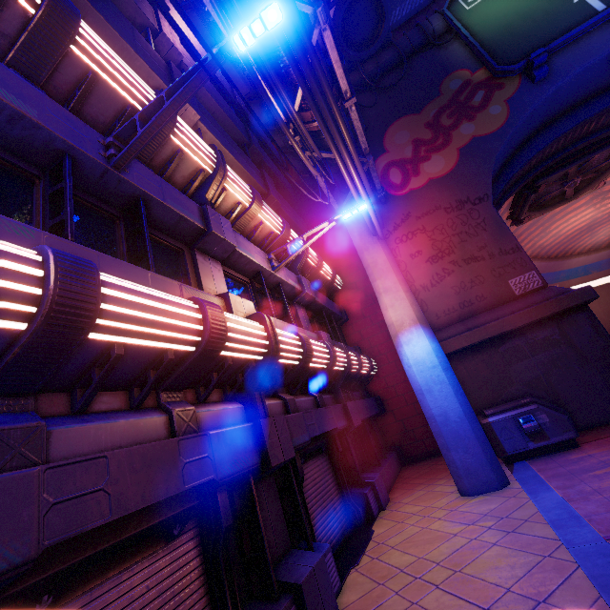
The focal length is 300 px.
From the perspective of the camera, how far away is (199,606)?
11.8 feet

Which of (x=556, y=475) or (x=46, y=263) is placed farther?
(x=556, y=475)

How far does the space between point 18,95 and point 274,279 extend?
6.50 m

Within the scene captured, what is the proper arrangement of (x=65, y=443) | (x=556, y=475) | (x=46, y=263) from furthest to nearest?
(x=556, y=475)
(x=65, y=443)
(x=46, y=263)

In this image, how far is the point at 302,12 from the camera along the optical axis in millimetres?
6984

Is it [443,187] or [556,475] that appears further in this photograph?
[443,187]

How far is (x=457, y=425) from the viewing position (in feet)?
25.3

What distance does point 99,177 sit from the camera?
4680mm

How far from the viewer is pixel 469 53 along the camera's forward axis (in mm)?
14148

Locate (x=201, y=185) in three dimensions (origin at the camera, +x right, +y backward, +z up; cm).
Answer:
(-249, -734, 288)

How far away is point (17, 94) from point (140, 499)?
4.93m

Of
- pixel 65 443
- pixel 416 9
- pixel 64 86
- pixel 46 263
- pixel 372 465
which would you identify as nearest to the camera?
pixel 46 263

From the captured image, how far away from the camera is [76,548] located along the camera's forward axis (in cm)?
269

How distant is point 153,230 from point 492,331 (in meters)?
10.9

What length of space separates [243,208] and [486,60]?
12952 millimetres

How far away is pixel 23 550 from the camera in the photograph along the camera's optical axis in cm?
213

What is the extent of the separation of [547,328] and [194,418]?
1144 centimetres

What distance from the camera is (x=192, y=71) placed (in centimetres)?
439

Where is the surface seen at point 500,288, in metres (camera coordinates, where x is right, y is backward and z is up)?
(7.37, -11.48, 0.63)

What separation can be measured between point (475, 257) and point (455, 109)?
7227mm

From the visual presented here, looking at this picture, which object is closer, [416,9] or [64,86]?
[64,86]

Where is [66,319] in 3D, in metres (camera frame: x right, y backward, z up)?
(-2.00, -2.55, -0.12)

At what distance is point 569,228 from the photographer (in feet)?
95.8
